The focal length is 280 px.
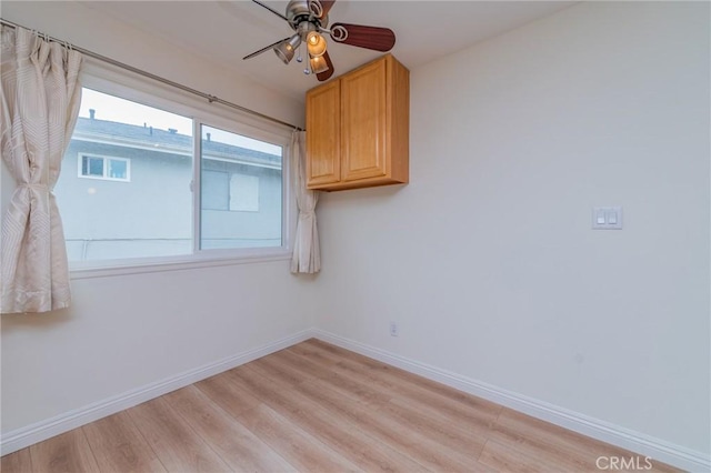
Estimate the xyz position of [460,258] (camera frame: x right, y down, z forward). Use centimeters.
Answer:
(80, 16, 214)

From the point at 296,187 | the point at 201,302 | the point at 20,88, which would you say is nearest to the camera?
the point at 20,88

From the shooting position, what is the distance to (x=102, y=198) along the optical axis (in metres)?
1.85

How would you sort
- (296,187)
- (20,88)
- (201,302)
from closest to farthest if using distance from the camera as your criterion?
(20,88), (201,302), (296,187)

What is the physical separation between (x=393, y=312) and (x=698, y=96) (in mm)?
2225

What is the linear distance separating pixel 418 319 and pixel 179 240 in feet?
6.66

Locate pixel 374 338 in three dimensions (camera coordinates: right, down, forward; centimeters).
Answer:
(18, 96, 266)

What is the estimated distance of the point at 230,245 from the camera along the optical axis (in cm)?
254

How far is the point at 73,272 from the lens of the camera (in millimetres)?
1690

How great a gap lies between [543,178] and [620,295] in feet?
2.57

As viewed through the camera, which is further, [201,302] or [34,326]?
[201,302]

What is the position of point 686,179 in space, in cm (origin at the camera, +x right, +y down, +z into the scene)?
(164, -28, 140)

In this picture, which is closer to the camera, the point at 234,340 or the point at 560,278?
the point at 560,278

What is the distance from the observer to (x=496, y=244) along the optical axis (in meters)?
1.98

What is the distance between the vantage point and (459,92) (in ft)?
6.98

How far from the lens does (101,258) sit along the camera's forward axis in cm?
184

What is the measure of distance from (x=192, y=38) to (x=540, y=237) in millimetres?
2768

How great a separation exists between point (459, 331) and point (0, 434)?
275cm

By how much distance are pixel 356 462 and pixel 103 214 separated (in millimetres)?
2144

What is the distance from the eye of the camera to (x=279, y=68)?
7.86 ft

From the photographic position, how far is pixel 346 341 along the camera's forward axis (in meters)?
2.87

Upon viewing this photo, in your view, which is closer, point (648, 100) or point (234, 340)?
point (648, 100)

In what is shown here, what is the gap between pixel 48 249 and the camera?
1.53m
